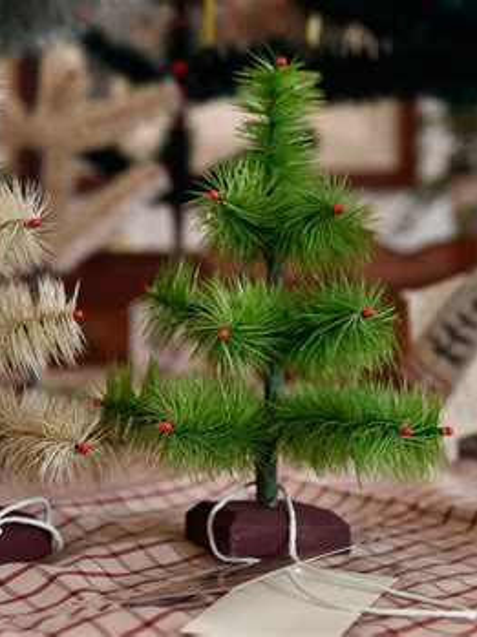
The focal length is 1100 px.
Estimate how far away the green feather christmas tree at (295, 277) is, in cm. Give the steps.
Edge pixels: (258, 59), (411, 477)
True span ≈ 24.5 cm
Span in pixels = √((411 - 258)² + (477 - 59)²) = 445 px
Distance from the camera = focal length · true span / span in pixels = 1100 · 24.5 / 445 = 60.6 cm
